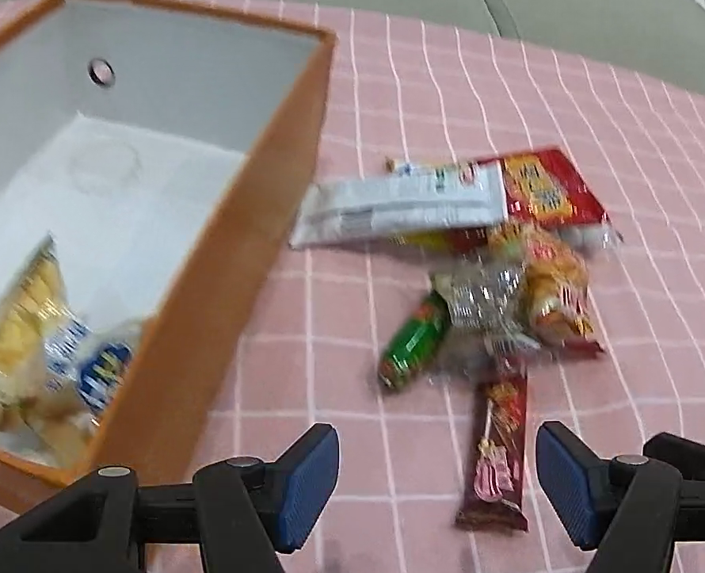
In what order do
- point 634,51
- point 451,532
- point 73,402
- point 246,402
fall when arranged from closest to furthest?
1. point 73,402
2. point 451,532
3. point 246,402
4. point 634,51

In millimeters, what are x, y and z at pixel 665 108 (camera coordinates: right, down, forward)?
(356, -211, 594)

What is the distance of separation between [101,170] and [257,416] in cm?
22.1

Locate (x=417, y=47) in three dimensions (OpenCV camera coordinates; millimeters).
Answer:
(62, -247, 573)

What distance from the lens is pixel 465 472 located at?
0.294 m

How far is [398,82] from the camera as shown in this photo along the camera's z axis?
1.709ft

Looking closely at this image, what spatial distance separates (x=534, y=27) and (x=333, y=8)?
264 millimetres

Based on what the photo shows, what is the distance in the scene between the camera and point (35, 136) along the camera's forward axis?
38.6cm

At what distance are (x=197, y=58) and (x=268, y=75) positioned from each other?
53 millimetres

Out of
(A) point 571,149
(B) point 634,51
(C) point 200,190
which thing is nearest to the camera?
(C) point 200,190

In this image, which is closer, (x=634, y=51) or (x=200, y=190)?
(x=200, y=190)

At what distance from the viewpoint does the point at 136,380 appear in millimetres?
182

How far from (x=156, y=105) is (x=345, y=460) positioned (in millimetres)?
289

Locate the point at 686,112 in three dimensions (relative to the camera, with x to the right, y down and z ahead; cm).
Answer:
(39.0, -21.2, 60.1)

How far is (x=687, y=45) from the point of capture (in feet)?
2.463

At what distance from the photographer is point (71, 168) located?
392mm

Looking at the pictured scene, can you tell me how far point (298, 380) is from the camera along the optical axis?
31.5cm

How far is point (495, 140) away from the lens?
48.8 centimetres

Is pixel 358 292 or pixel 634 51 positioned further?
pixel 634 51

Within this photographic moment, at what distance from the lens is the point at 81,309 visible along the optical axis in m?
0.322

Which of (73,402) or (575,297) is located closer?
(73,402)

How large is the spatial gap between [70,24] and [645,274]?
1.533 ft

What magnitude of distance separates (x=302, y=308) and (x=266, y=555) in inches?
10.76
